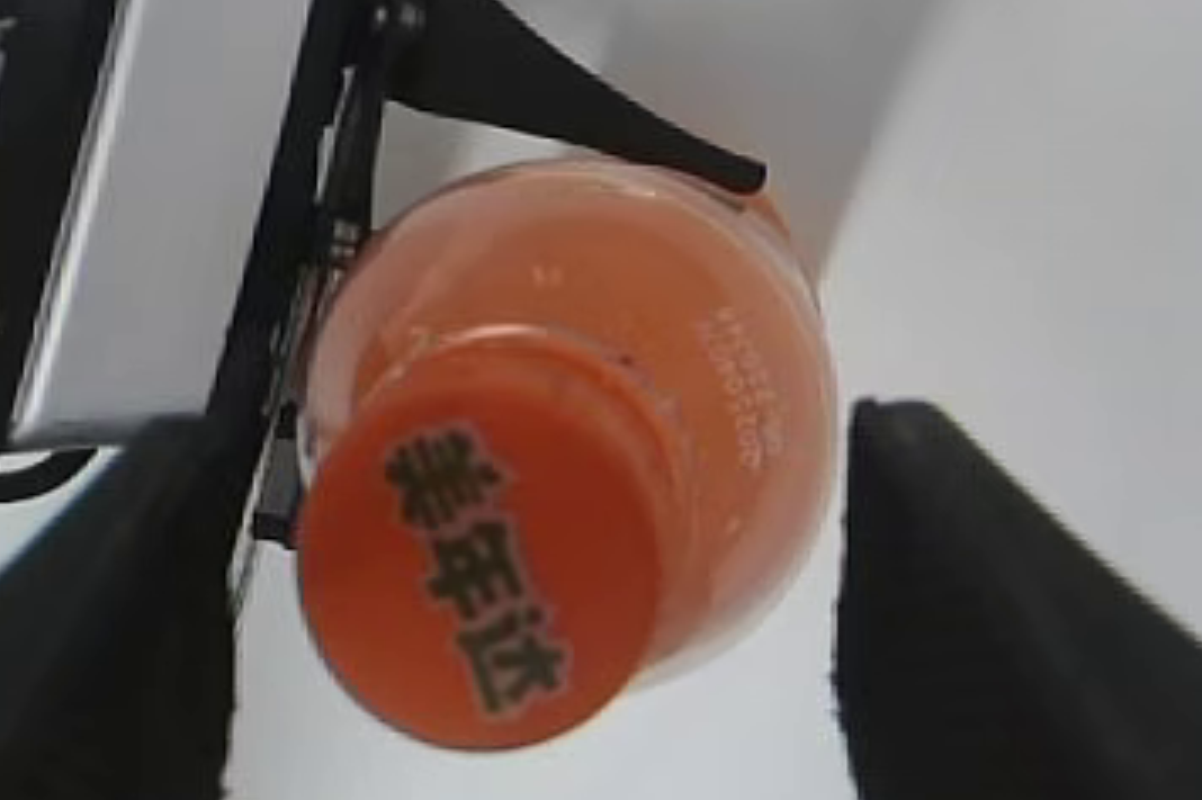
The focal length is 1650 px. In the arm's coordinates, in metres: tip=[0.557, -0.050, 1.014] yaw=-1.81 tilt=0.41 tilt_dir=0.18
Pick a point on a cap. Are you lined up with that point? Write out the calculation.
Cap: pixel (487, 592)
Going straight down, the gripper lands at: (545, 527)
Error right in the image ≈ -0.004 m
Error up in the image ≈ -0.005 m
Image right, in the arm's axes = (cos(yaw), sin(yaw)) = (cos(-1.81), sin(-1.81)) = (-0.237, -0.972)
Image up, in the arm's axes = (-sin(yaw), cos(yaw)) = (0.972, -0.237)
Move = error right × image right + error up × image up = -0.004 × (-0.237, -0.972) + (-0.005) × (0.972, -0.237) = (-0.004, 0.005) m
Target = tip + move = (0.557, -0.050) + (-0.004, 0.005) = (0.553, -0.045) m
Distance to move = √((-0.004)² + 0.005²) = 0.006 m
Lined up (within 0.02 m)? 0.006 < 0.02, so yes
